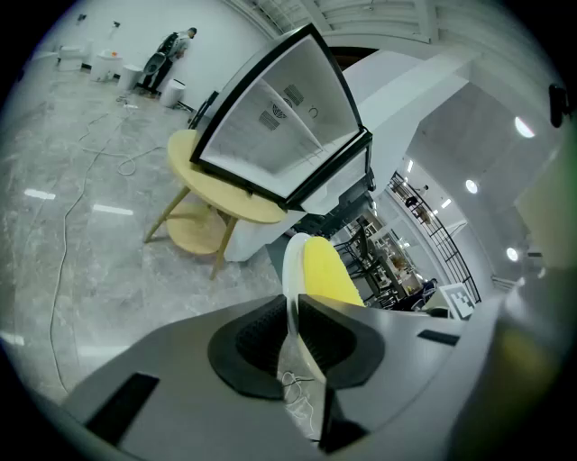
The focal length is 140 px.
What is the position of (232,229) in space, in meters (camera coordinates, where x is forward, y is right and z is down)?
(0.663, -0.296, -0.007)

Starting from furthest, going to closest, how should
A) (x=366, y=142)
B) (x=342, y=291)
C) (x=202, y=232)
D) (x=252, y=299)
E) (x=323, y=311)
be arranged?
(x=252, y=299) > (x=202, y=232) > (x=366, y=142) > (x=342, y=291) > (x=323, y=311)

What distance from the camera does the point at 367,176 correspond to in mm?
1118

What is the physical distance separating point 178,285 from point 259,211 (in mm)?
734

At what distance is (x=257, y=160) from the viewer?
1.975 ft

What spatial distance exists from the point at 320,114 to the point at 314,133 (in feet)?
0.34

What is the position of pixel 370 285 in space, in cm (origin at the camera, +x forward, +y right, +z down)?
(193.8, 131.4, 90.3)

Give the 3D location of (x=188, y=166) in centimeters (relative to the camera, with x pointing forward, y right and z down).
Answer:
(32.8, -30.1, -19.2)

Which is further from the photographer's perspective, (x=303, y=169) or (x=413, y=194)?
(x=413, y=194)

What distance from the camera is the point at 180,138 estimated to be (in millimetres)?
356

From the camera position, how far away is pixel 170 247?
0.76 metres

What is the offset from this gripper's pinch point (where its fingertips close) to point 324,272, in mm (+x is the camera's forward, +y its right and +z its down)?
(21, 26, -11)

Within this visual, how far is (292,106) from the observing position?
1.488ft

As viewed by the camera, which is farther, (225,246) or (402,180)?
(402,180)

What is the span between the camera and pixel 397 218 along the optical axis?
5217 millimetres

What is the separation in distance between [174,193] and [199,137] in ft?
3.43

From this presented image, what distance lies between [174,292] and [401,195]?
7.50 metres

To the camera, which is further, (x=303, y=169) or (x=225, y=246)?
(x=225, y=246)

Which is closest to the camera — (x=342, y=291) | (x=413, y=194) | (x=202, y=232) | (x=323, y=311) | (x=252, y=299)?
(x=323, y=311)

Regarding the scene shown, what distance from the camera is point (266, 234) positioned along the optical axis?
972 mm

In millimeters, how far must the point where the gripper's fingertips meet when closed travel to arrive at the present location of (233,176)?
428

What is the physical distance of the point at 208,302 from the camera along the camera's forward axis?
0.75m

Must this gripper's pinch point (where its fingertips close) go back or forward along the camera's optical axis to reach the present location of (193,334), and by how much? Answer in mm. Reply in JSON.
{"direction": "back", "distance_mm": 66}

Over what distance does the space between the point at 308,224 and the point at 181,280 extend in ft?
3.94

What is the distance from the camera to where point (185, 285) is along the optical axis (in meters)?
0.70

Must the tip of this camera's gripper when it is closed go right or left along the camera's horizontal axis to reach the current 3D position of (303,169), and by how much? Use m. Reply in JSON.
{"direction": "right", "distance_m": 0.050}

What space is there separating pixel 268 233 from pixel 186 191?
0.58 m
